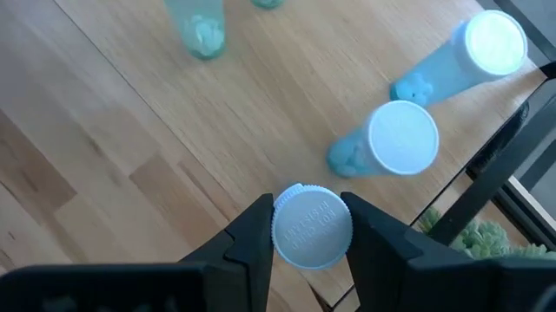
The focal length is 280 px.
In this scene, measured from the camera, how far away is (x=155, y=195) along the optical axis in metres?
0.281

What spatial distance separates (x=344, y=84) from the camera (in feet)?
0.535

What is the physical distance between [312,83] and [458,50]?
7.4 cm

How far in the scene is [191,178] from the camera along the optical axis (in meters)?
0.287

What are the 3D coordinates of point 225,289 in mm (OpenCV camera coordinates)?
(-9, 22, 46)

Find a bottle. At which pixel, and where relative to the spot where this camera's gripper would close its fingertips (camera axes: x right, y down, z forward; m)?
(311, 227), offset (-0.002, 0.004, -0.021)

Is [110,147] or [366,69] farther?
[110,147]

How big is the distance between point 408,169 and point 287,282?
23.1 centimetres

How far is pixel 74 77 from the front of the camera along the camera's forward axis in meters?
0.285

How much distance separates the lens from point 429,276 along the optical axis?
0.051m

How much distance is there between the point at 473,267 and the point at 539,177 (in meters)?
1.461

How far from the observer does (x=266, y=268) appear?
3.31 inches

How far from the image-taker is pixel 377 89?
0.542 ft

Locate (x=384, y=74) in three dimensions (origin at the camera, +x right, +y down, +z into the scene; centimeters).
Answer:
(6.0, -4.8, 16.7)

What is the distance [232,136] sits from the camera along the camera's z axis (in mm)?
152

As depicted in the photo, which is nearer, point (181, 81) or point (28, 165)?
point (181, 81)

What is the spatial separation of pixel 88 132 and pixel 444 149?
1.031 feet

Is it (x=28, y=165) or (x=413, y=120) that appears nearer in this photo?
(x=413, y=120)
